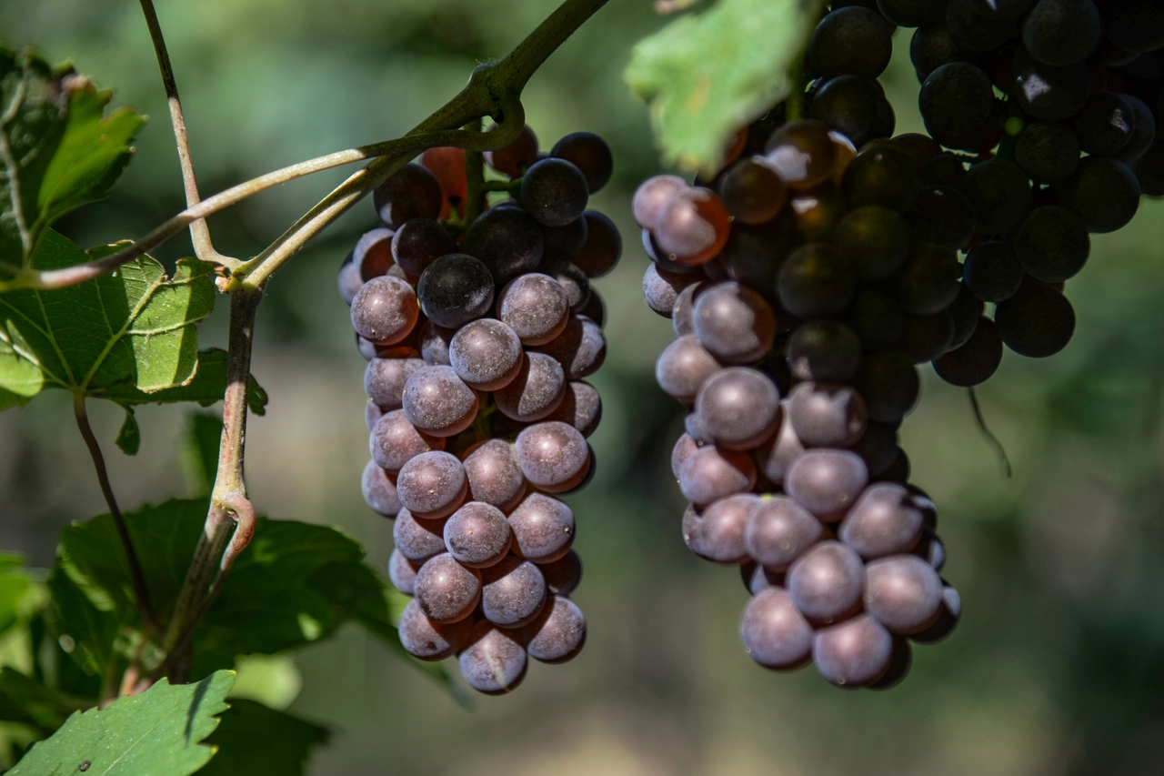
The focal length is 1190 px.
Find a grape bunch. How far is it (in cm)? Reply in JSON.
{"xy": [483, 393], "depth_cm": 29.1}
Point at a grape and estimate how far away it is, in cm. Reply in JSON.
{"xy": [827, 581], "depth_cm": 23.2}
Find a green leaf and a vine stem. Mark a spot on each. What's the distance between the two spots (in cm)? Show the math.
Green leaf: at (136, 734), depth ≈ 26.7 cm
Vine stem: at (117, 517), depth ≈ 31.4 cm
Difference across the image ≈ 4.9 cm
Depth difference = 31.4 - 26.7 = 4.7 cm
Total distance = √(difference across the image² + depth difference²) = √(4.9² + 4.7²) = 6.8 cm
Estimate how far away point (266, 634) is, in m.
0.351
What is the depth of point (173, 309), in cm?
28.6
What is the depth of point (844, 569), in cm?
23.3
